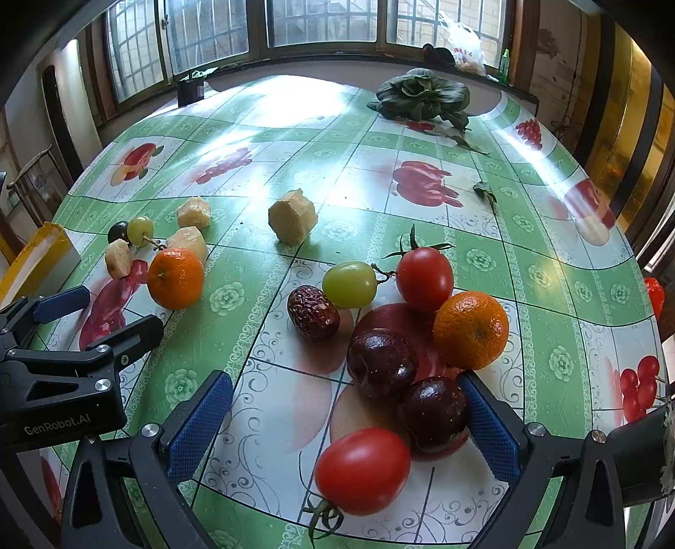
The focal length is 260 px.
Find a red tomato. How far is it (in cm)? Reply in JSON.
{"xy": [362, 470], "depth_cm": 7.1}
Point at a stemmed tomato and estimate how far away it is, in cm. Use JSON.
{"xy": [424, 279], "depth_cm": 11.9}
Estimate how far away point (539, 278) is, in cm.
14.9
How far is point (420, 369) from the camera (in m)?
0.116
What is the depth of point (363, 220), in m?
0.179
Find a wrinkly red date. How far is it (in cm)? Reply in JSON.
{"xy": [313, 313], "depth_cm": 11.6}
